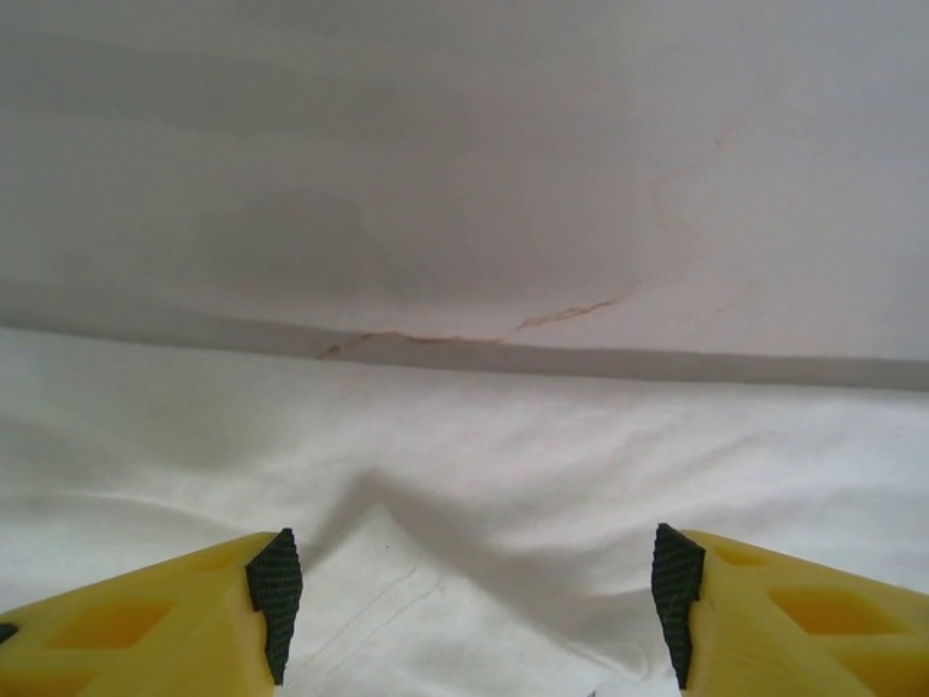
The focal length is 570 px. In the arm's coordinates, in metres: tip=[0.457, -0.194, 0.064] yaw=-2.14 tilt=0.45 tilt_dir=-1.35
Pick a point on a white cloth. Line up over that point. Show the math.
White cloth: pixel (472, 514)
Going straight down, the gripper lands at: (417, 477)
Gap right in the image ~ 0.013 m
Gap up in the image ~ -0.012 m
Image right, in the arm's axes = (cos(yaw), sin(yaw)) = (cos(-2.14), sin(-2.14)) = (-0.539, -0.842)
Image up, in the arm's axes = (-sin(yaw), cos(yaw)) = (0.842, -0.539)
Move = gap right * image right + gap up * image up = 0.013 * (-0.539, -0.842) + (-0.012) * (0.842, -0.539) = (-0.017, -0.004) m
Goal = tip + move = (0.457, -0.194) + (-0.017, -0.004) = (0.440, -0.198) m
Length of the move = sqrt((-0.017)**2 + (-0.004)**2) = 0.017 m
Lined up to begin with (within 0.02 m)? 0.017 < 0.02, so yes
